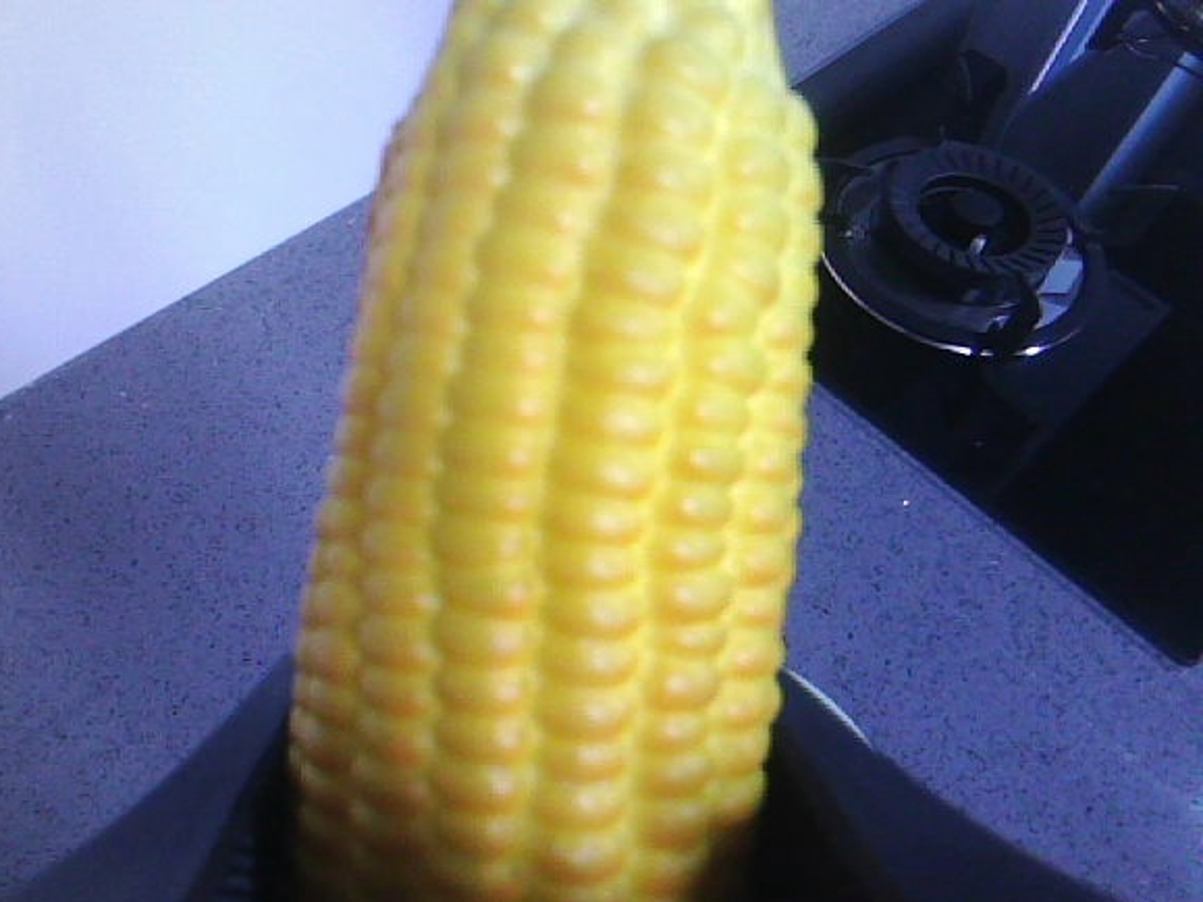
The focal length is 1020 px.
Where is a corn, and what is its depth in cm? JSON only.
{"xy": [535, 697], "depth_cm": 8.1}
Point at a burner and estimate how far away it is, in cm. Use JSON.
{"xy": [950, 240], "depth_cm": 60.8}
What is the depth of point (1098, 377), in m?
0.60
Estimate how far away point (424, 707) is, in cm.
8.2
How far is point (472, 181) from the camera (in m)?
0.08
